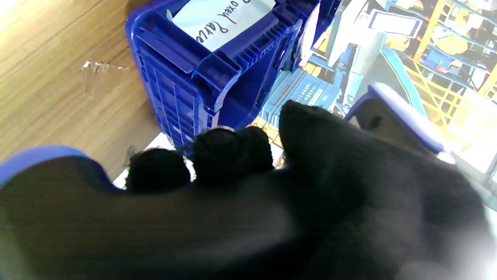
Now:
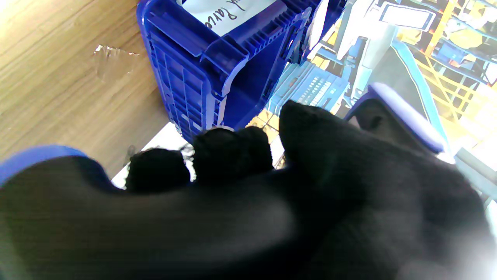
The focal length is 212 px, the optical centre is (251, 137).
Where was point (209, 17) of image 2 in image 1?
[200, 31]
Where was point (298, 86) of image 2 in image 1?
[290, 93]
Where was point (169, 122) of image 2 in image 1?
[161, 133]
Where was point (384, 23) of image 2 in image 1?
[374, 30]
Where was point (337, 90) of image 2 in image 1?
[329, 97]
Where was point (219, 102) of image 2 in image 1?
[211, 116]
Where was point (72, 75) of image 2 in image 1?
[58, 92]
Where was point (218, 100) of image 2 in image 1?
[210, 115]
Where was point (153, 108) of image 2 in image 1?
[144, 120]
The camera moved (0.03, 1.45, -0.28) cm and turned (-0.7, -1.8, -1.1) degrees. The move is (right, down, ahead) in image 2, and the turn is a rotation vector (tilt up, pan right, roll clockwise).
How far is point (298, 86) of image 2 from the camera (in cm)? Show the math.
Match in image 1: (290, 93)
Lens distortion: small
Without the rotation = (290, 93) rotated by (0.7, 1.8, 1.1) degrees = (298, 91)
Disparity in y = 91 − 86 = 5 px, too small to triangulate
Depth ≈ 58.7 cm
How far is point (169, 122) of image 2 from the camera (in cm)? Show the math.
Match in image 1: (161, 133)
Lens distortion: small
Without the rotation = (161, 133) rotated by (0.7, 1.8, 1.1) degrees = (169, 129)
Disparity in y = 129 − 122 = 7 px, too small to triangulate
Depth ≈ 52.1 cm
